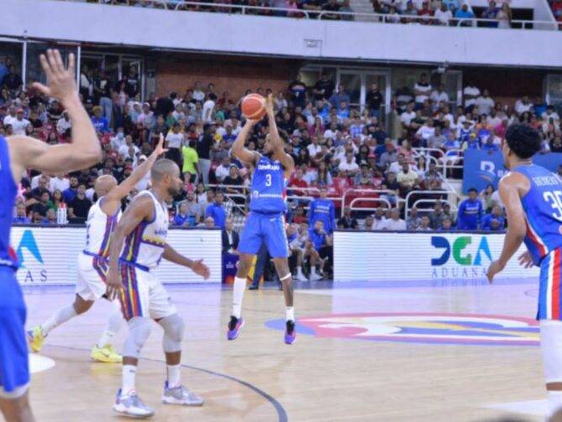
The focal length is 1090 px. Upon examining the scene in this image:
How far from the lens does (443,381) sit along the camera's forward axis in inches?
393

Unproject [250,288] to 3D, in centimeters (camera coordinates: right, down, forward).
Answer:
(-59, 150, 2104)

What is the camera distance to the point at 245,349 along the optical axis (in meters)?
11.9

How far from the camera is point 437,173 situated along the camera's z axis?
28.5 m

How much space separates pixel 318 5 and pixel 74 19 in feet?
26.9

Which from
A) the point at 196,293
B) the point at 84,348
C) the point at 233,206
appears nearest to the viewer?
the point at 84,348

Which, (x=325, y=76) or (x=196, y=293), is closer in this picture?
(x=196, y=293)

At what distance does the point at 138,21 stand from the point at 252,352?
63.3ft

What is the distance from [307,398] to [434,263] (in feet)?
51.3

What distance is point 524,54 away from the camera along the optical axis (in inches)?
1346

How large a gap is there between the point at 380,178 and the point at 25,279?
10.8 meters

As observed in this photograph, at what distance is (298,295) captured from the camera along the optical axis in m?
19.5

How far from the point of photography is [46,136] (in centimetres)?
2452

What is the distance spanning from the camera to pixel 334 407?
338 inches

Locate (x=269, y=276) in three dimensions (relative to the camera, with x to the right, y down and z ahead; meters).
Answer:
(-0.24, 1.40, 23.11)

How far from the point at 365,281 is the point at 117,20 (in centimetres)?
1072

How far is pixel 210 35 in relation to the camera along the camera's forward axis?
3036 cm

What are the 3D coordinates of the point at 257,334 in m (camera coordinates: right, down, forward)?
(-0.29, 1.52, 13.37)

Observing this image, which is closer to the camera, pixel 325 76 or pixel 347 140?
pixel 347 140

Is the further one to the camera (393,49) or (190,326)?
(393,49)

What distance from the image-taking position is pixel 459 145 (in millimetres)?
30931

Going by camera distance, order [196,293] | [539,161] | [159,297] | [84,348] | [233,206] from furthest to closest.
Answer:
[539,161]
[233,206]
[196,293]
[84,348]
[159,297]

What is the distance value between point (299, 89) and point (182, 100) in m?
4.20
